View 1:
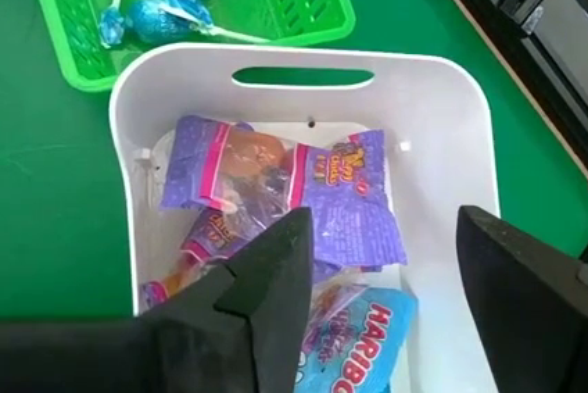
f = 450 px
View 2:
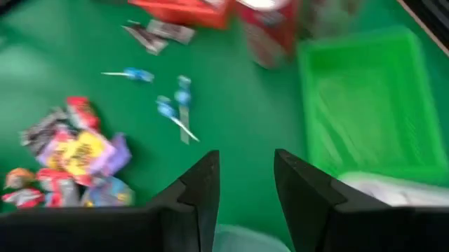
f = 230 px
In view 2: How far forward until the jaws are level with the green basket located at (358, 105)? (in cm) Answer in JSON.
{"result_cm": 17.7}
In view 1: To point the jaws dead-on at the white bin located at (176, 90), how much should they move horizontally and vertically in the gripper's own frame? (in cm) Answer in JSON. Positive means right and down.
{"right_cm": -7.3, "down_cm": -2.0}
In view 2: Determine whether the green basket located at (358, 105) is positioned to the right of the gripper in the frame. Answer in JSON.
{"result": true}
